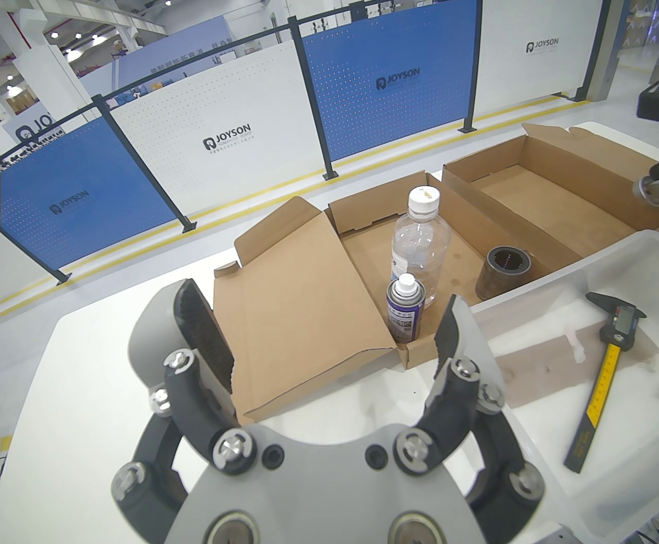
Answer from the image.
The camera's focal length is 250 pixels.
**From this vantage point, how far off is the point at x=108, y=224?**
Around 221.0 cm

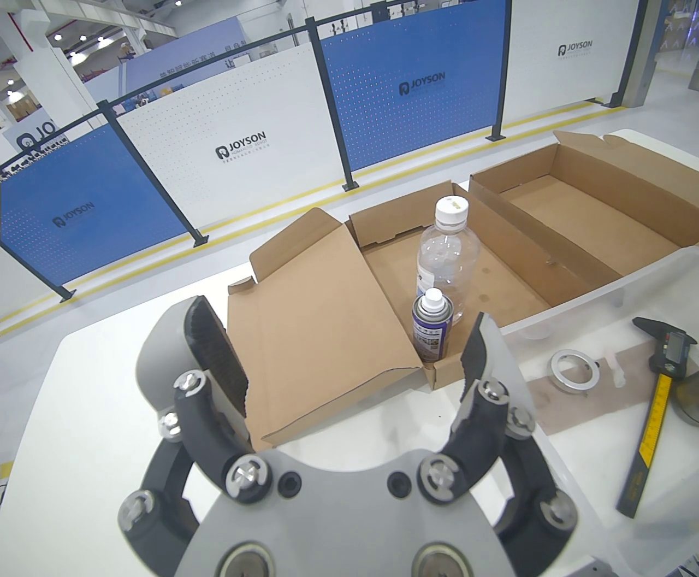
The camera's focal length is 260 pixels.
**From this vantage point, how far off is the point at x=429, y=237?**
Around 28.2 cm

